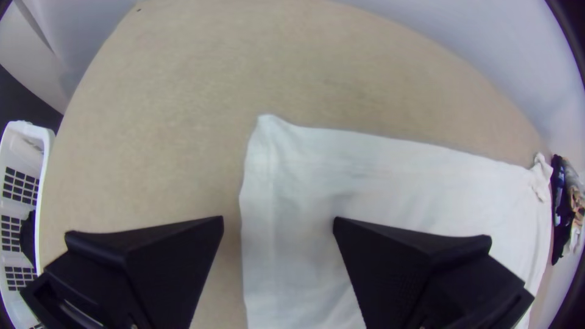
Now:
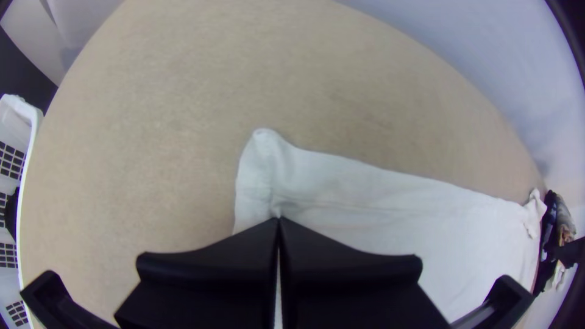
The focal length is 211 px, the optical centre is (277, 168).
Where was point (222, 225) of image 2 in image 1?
[237, 202]
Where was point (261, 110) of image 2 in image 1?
[264, 100]
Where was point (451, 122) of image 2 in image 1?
[440, 93]
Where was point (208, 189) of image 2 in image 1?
[224, 172]
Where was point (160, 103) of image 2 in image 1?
[172, 105]
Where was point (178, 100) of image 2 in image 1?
[188, 100]
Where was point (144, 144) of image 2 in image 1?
[161, 141]
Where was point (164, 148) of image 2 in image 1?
[180, 142]
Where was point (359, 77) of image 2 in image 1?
[347, 62]
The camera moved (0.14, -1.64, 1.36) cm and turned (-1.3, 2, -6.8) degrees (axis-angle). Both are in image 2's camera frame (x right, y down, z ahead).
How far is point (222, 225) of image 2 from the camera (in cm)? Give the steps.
Match in image 1: (237, 202)
Lens distortion: small
Without the rotation = (237, 202) rotated by (1.3, -2, 6.8) degrees = (226, 192)
Shift in y = 192 - 225 = -33 px
Pixels from centre = 192 - 168 = 24 px
Depth = (focal length × move down - pixels from centre × move ahead) / shift = (211 × (-1.64) - 24 × 1.36) / (-33) = (-346.04 - 32.64) / (-33) = -378.68 / (-33) = 11.5 cm
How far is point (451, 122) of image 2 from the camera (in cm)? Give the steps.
Match in image 1: (440, 93)
Lens distortion: too large to triangulate
Depth ≈ 15.0 cm
